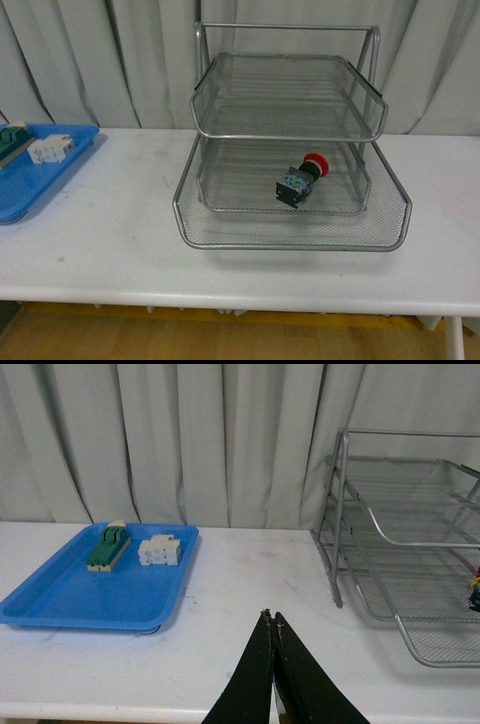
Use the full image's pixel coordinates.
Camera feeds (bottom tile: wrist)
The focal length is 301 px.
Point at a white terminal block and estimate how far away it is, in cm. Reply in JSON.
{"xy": [159, 550], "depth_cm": 59.6}
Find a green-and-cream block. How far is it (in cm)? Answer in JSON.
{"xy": [109, 548], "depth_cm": 60.6}
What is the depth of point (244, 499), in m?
0.710
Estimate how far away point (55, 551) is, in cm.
65.4
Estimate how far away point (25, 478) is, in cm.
70.9
